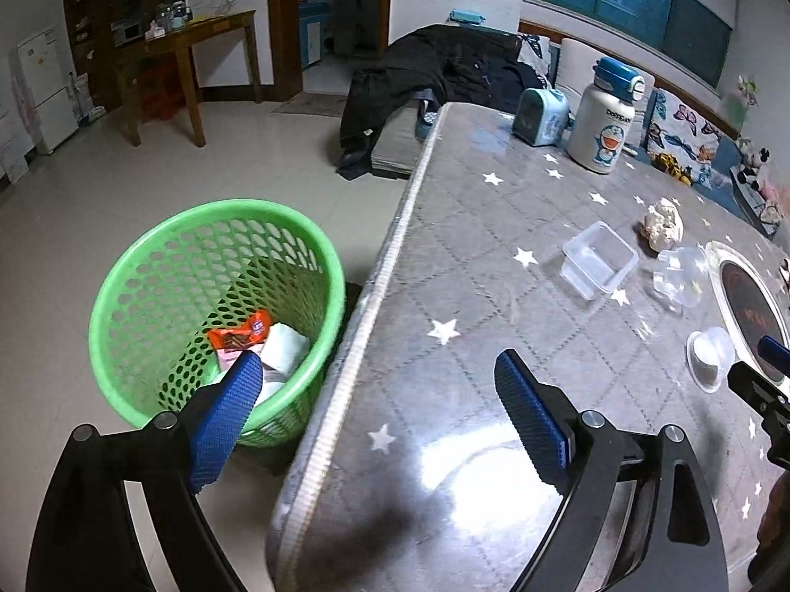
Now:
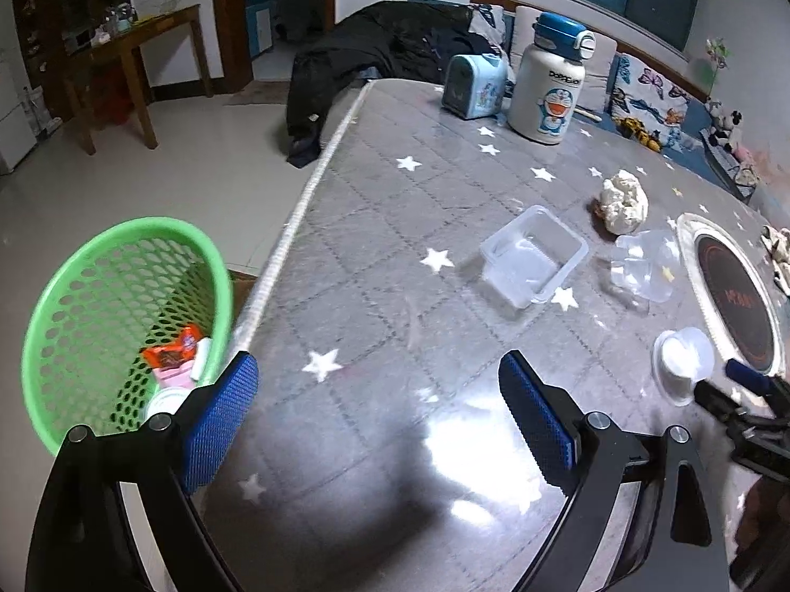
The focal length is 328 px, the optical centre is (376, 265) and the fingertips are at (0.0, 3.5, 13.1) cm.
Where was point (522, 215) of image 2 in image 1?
[589, 228]
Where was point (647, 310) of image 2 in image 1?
[681, 313]
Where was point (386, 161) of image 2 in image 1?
[475, 175]
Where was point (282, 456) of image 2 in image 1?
[411, 408]
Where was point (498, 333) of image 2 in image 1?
[574, 317]
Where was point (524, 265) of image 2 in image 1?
[590, 268]
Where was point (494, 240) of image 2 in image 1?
[569, 246]
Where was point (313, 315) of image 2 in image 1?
[432, 291]
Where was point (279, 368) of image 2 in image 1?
[406, 333]
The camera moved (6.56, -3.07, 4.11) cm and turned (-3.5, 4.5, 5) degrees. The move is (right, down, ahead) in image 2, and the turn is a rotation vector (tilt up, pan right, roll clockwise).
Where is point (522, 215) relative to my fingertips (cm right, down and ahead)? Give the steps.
Match in image 1: (589, 228)
Lens distortion: too large to triangulate
Depth by eye ≈ 23.8 cm
Right of the camera ≈ 11.6 cm
Down from the camera ≈ -4.0 cm
Offset = (right, down, depth) − fingertips = (11.6, -4.0, 23.8) − (0.0, 3.5, 13.1) = (11.6, -7.5, 10.7) cm
Between the fingers? no
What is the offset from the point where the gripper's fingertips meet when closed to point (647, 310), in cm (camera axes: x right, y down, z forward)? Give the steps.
Match in image 1: (681, 313)
Lens distortion: too large to triangulate
Depth by eye ≈ 21.7 cm
Right of the camera ≈ 24.4 cm
Down from the camera ≈ 4.0 cm
Offset = (right, down, depth) − fingertips = (24.4, 4.0, 21.7) − (0.0, 3.5, 13.1) = (24.4, 0.5, 8.6) cm
Between the fingers? no
